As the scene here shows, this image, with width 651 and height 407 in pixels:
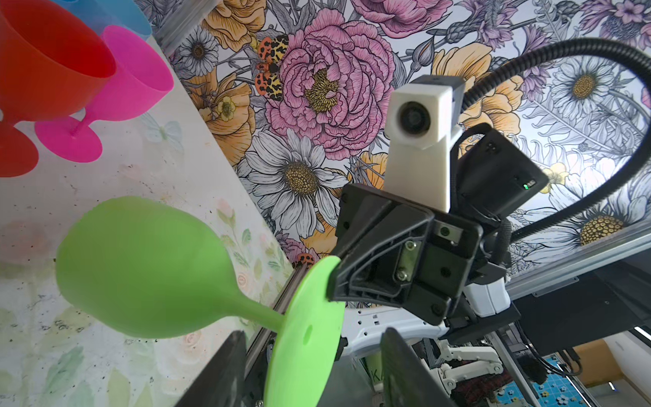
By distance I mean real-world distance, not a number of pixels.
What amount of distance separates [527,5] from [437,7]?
18.2 cm

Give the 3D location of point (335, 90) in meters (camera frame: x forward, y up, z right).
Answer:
(0.672, 0.279, 0.024)

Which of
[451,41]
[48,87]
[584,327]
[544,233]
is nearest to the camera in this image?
[48,87]

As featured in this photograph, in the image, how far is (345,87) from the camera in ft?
2.183

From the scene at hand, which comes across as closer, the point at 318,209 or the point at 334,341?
the point at 334,341

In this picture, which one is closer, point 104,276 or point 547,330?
point 104,276

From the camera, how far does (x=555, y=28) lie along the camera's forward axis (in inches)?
22.29

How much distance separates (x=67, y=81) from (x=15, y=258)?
178mm

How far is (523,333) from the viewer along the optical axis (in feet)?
2.433

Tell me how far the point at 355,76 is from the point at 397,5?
0.559 ft

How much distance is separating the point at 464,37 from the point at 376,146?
295 mm

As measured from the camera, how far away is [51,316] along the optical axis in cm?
25.3

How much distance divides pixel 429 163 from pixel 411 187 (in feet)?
0.075

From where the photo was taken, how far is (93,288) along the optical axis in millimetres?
147

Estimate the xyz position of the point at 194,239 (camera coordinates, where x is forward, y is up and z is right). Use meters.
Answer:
(0.160, -0.021, -0.083)

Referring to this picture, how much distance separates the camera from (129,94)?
291mm

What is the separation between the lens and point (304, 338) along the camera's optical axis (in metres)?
0.114

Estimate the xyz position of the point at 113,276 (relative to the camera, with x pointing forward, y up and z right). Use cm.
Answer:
(14.4, -3.9, -12.2)

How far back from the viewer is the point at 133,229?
152 mm

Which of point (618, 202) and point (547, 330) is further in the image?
point (547, 330)

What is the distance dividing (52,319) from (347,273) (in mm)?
321

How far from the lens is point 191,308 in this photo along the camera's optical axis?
0.147 metres

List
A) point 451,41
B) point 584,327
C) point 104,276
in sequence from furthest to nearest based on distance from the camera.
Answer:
1. point 584,327
2. point 451,41
3. point 104,276
